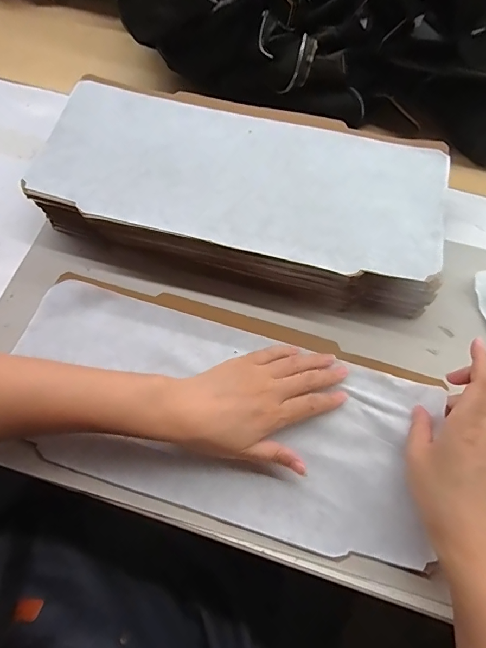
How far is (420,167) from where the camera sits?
16.71 inches

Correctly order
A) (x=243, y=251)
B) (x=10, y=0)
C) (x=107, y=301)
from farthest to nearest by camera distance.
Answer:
(x=10, y=0)
(x=107, y=301)
(x=243, y=251)

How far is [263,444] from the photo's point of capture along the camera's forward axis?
1.136 feet

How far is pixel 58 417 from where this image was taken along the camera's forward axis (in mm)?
303

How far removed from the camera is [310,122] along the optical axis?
461mm

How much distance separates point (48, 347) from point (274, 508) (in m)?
0.269

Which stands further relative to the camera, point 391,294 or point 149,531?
point 149,531

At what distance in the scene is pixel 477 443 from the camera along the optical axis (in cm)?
31.1

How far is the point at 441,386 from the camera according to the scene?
1.295 ft

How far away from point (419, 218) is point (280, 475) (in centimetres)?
28.4

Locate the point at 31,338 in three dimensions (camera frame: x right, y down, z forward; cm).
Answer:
(-21.6, 1.5, 40.9)

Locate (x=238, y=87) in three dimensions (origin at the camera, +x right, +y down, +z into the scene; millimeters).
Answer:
(-6, -311, 528)

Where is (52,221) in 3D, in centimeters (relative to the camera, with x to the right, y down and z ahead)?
(-21.9, -11.8, 46.1)

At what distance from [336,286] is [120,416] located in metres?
0.239

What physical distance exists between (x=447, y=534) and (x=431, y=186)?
0.322 m

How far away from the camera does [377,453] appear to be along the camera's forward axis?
14.67 inches

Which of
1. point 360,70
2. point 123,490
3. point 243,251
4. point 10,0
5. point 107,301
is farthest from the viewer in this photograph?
point 10,0

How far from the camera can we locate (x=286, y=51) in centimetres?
48.1

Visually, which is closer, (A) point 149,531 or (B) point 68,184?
(B) point 68,184

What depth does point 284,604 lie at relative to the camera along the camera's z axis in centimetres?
48.5

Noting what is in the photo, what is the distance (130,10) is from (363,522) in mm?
613

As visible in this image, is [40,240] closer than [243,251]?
No

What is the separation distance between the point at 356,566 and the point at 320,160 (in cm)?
39.3
